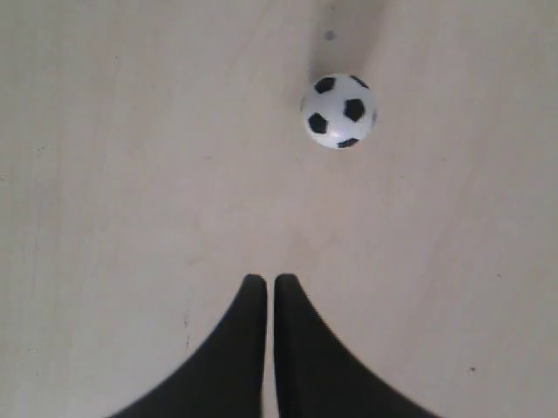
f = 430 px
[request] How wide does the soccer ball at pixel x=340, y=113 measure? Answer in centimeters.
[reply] 3.2 cm
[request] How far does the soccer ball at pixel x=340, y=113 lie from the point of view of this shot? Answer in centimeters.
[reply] 18.6 cm
